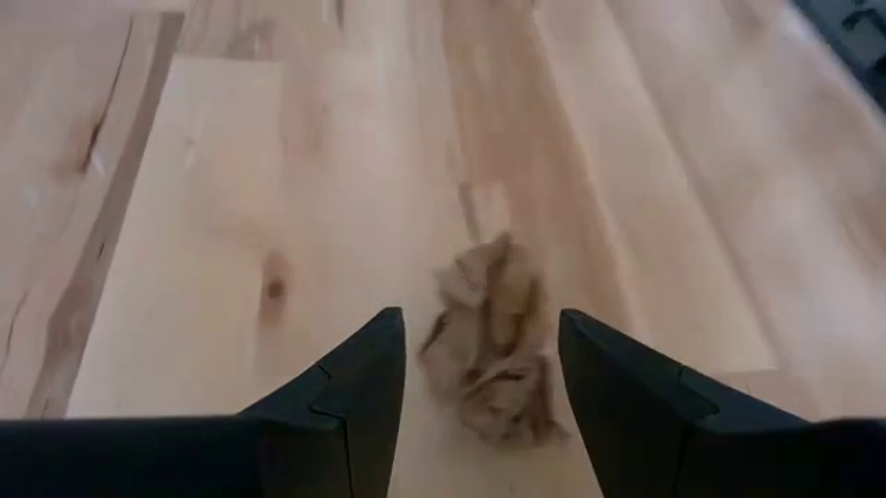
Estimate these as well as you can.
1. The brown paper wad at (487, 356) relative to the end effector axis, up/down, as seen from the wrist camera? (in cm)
down: 1.5
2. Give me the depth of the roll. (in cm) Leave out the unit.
Not in the image.
